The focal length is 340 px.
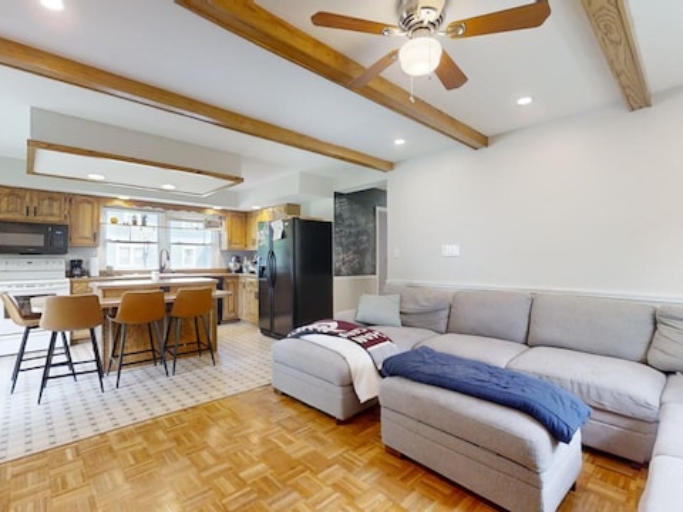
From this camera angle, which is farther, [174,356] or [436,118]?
[174,356]

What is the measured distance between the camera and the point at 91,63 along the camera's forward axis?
6.81 ft

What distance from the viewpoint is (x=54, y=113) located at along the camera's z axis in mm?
2763

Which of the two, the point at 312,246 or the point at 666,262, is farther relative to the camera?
the point at 312,246

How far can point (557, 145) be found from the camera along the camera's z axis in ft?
10.2

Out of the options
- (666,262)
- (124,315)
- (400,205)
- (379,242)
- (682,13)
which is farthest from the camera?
(379,242)

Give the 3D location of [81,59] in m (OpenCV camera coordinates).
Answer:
(-1.56, -1.18, 2.03)

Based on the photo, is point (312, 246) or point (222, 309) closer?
point (312, 246)

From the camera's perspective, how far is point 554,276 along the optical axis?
124 inches

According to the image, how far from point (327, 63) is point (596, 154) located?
7.87 feet

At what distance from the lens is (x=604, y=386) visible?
205cm

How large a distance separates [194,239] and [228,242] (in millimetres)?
609

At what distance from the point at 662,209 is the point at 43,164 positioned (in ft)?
17.5

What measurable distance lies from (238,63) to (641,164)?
120 inches

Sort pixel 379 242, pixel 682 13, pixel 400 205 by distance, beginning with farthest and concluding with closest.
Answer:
pixel 379 242 > pixel 400 205 > pixel 682 13

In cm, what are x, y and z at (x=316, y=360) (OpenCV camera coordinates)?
(-20, 81, 265)

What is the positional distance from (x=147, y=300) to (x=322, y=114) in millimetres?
2407

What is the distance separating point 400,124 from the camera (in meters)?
3.12

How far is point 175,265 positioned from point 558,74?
6004 millimetres

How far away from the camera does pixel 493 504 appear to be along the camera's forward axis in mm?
1751

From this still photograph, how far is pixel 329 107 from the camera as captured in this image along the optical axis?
2.74 meters

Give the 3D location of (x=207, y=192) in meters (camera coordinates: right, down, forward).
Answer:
(-1.88, -0.88, 4.74)

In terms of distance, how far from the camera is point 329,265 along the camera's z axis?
5.18 m
